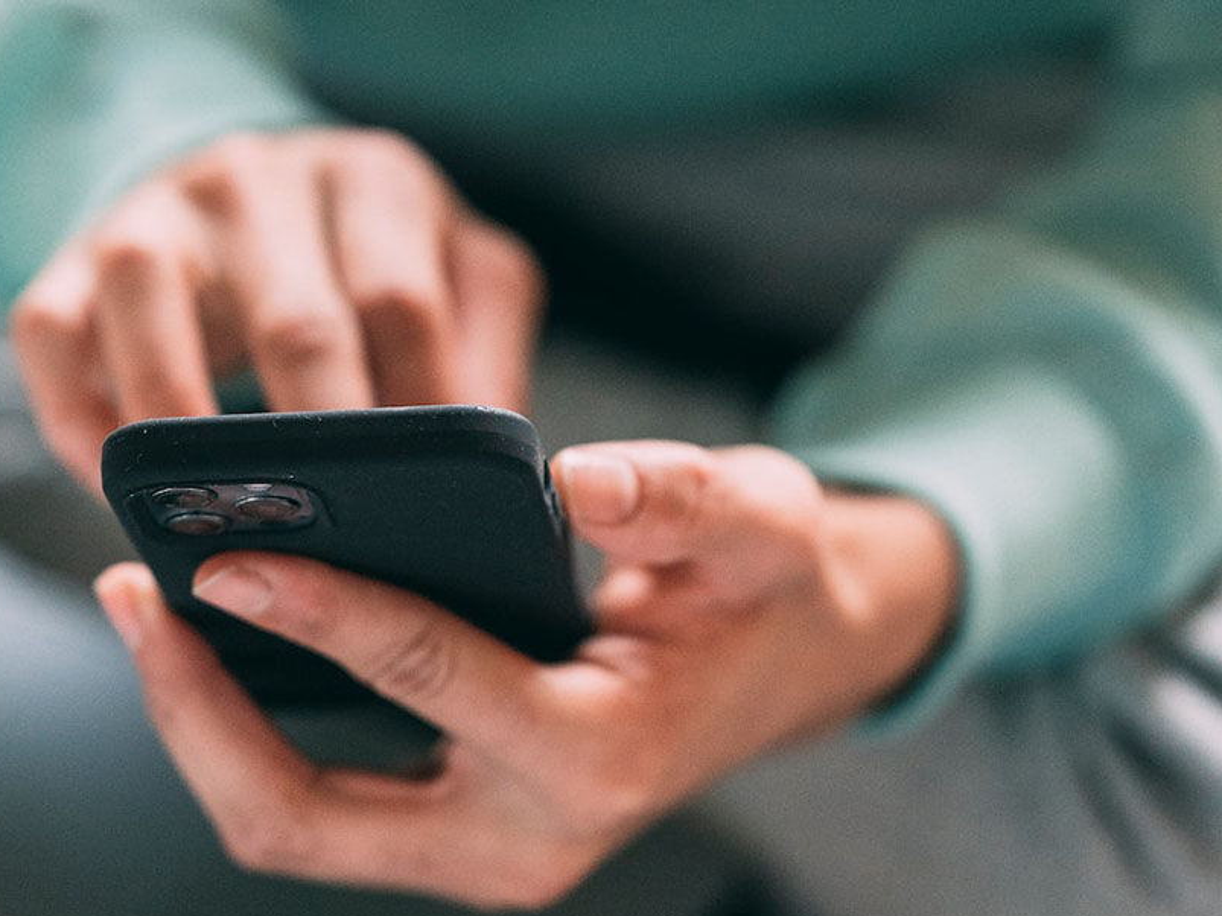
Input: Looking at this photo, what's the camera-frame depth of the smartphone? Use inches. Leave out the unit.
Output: 16.4
